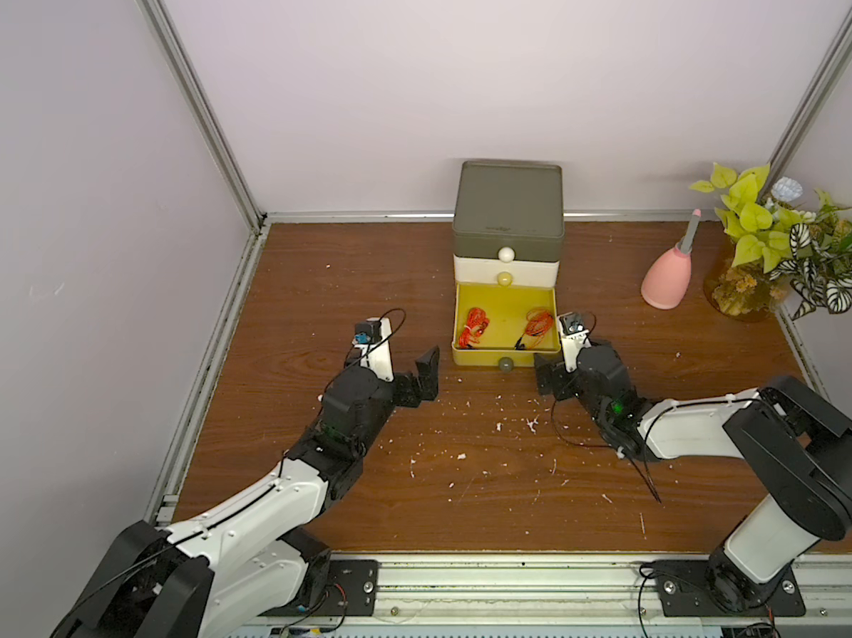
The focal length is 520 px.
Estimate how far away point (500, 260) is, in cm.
93.1
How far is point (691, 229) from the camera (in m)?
0.954
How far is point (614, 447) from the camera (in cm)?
70.5
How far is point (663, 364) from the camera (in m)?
0.994
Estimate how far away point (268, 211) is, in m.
1.289
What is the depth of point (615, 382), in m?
0.713
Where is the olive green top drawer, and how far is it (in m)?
(506, 244), 0.936 m
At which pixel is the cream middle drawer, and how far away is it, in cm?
(465, 269), 99.0 cm
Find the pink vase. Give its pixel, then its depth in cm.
(666, 282), 102.4 cm
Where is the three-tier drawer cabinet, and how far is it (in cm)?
(508, 216), 94.6 cm
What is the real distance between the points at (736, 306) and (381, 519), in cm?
78.1
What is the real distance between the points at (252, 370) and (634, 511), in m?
0.723
